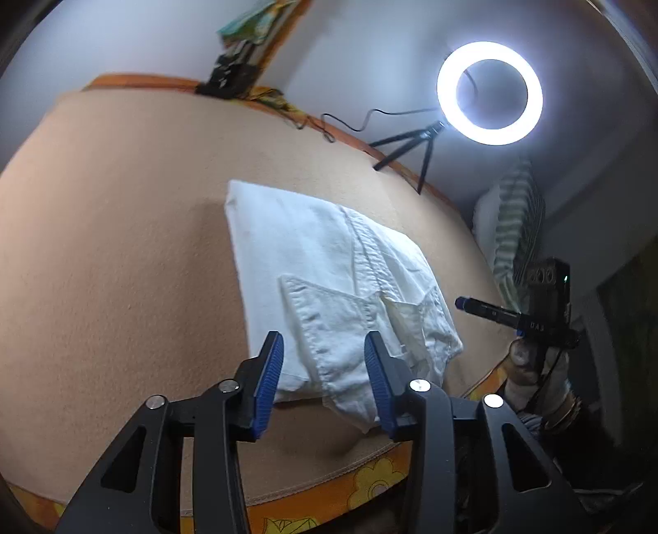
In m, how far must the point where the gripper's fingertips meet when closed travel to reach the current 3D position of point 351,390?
0.059

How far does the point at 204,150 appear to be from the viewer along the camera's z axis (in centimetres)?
24.1

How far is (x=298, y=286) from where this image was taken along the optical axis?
18.3 cm

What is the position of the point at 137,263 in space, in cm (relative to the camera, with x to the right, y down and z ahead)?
(-13.4, -0.6, 14.6)

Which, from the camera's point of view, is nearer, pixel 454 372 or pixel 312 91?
pixel 454 372

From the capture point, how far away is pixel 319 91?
407mm

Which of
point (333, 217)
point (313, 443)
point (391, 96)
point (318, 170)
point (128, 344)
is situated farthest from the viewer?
point (391, 96)

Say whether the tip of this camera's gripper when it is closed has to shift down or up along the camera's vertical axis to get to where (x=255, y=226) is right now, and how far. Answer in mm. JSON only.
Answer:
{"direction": "up", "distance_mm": 72}

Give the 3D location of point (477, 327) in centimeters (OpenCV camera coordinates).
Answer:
(30.1, 10.7, 41.4)

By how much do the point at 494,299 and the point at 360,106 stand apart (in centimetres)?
59.0

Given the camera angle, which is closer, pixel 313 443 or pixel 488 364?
pixel 313 443

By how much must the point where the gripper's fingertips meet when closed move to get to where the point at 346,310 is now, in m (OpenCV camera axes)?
(0.019, -0.005, 0.064)

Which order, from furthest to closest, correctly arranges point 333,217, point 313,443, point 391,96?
point 391,96 > point 333,217 > point 313,443

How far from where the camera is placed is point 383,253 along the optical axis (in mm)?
258

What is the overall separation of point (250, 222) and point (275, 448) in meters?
0.174

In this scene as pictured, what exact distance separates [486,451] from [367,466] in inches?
6.46

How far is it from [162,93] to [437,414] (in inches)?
18.43

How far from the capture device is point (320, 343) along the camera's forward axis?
16.5cm

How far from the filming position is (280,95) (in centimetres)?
39.8

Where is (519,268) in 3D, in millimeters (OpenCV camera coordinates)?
(811, -13, 806)

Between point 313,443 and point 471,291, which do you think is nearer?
point 313,443

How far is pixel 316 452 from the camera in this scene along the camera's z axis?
15.5 cm

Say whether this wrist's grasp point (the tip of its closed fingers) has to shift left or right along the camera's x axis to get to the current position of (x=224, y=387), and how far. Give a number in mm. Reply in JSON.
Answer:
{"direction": "left", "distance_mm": 34}

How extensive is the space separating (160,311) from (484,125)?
0.624 meters

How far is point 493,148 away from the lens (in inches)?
23.28

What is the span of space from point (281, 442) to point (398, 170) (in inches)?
24.07

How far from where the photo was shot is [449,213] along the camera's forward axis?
2.244 ft
